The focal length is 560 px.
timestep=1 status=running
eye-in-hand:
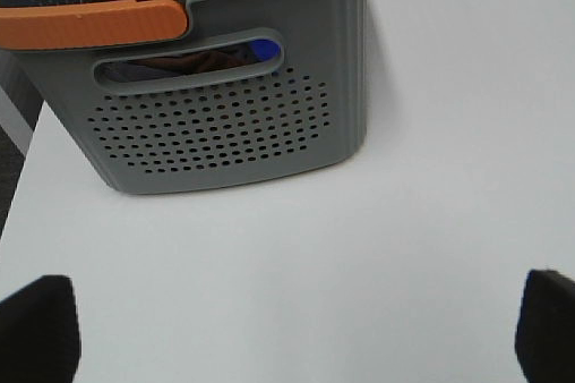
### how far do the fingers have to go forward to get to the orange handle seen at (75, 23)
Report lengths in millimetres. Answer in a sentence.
The approach depth from the fingertips to the orange handle seen at (75, 23) is about 222 millimeters.

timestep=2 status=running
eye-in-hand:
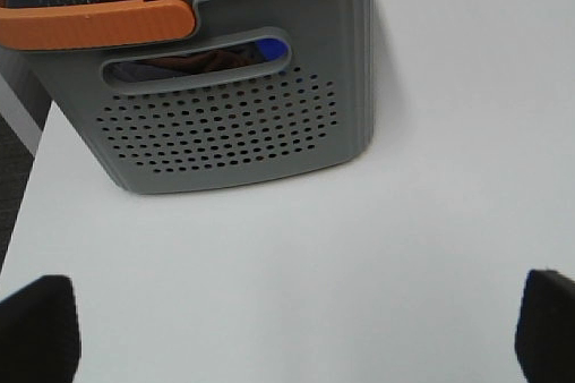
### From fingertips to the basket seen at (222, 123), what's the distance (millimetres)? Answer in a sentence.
The separation between the fingertips and the basket seen at (222, 123) measures 286 millimeters.

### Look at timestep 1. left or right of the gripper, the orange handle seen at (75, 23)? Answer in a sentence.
Measured against the claw, the orange handle seen at (75, 23) lies left.

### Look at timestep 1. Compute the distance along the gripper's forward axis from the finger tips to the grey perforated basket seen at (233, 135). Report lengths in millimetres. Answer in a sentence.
The gripper's remaining advance to be level with the grey perforated basket seen at (233, 135) is 288 millimeters.

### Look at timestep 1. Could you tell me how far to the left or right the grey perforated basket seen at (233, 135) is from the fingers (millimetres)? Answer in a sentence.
Compared with the fingertips, the grey perforated basket seen at (233, 135) sits off to the side by 43 millimeters to the left.

